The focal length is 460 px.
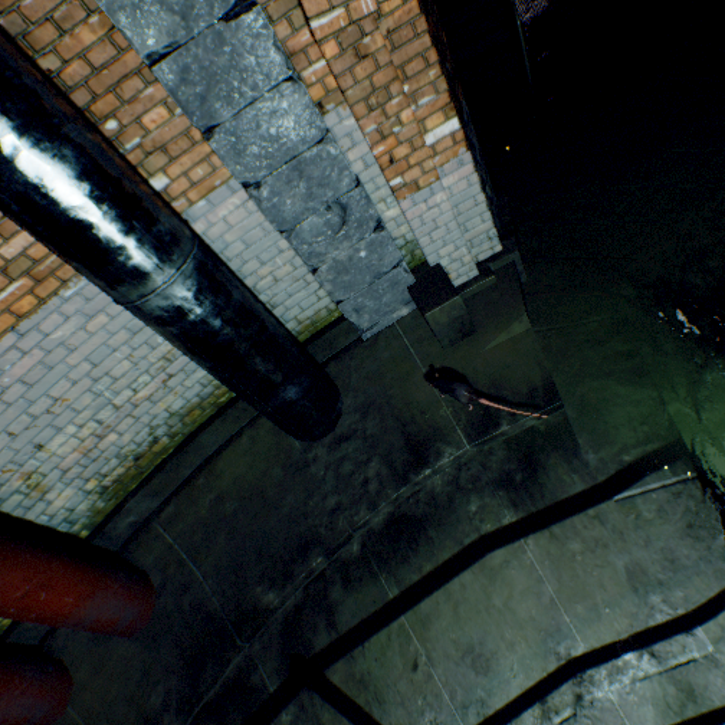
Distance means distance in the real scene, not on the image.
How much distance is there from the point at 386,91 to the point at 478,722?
3.82 metres

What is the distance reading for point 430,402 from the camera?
381cm

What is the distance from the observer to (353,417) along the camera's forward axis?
4.02 m

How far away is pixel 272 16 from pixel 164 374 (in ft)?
8.44

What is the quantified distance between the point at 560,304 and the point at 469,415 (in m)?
1.37

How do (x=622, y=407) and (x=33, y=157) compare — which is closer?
(x=33, y=157)

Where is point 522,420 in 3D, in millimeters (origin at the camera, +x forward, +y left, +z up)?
(3366, -1212, -438)

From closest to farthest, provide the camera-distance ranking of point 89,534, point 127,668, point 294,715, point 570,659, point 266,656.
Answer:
point 570,659 < point 294,715 < point 266,656 < point 127,668 < point 89,534

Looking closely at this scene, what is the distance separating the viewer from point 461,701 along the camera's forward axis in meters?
2.66

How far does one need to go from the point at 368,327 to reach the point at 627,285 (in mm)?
2346

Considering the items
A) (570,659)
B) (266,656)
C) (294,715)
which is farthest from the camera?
(266,656)

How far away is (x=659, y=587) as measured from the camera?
248 centimetres

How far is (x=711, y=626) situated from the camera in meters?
2.29

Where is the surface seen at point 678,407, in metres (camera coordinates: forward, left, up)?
(3.16, -2.29, -0.33)

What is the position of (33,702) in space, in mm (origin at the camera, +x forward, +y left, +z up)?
(3523, 2357, -2461)

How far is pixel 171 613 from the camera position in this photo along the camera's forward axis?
12.5ft

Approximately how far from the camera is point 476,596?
115 inches

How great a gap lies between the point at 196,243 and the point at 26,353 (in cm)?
143

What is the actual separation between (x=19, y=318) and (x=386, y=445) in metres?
2.66

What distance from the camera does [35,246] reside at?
298 centimetres

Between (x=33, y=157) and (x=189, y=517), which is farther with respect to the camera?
(x=189, y=517)

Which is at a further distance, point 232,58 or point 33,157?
point 232,58

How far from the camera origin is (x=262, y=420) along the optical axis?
4.21 meters
